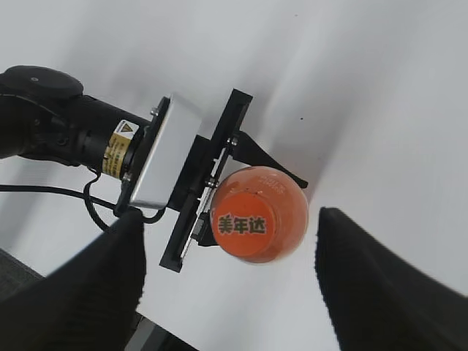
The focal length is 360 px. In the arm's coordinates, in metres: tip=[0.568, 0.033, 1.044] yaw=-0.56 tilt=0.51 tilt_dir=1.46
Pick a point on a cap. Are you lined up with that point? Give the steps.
Cap: at (246, 223)
Where the gripper would land: (252, 220)
Gap right in the picture ≈ -0.003 m
Gap up in the picture ≈ -0.002 m
Picture right, in the arm's axes = (cos(yaw), sin(yaw)) = (cos(-0.56), sin(-0.56)) = (0.847, -0.531)
Picture up, in the arm's axes = (-sin(yaw), cos(yaw)) = (0.531, 0.847)
Move = gap right · picture right + gap up · picture up = -0.003 · (0.847, -0.531) + (-0.002) · (0.531, 0.847) = (-0.004, 0.000) m
Goal = tip + move = (0.568, 0.033) + (-0.004, 0.000) = (0.564, 0.033) m
Length of the move = √((-0.004)² + 0.000²) = 0.004 m
Lined up (within 0.02 m)? 0.004 < 0.02, so yes
